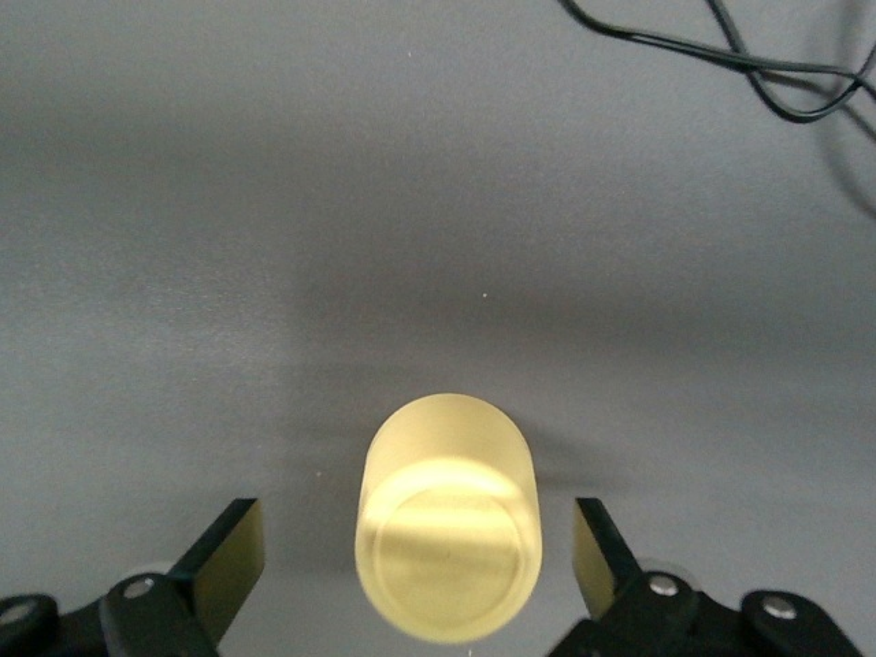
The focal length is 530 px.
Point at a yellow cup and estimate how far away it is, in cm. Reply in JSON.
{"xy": [448, 527], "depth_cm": 15.5}
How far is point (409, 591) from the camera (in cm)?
15.5
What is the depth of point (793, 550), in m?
0.239
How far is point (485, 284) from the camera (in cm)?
23.9
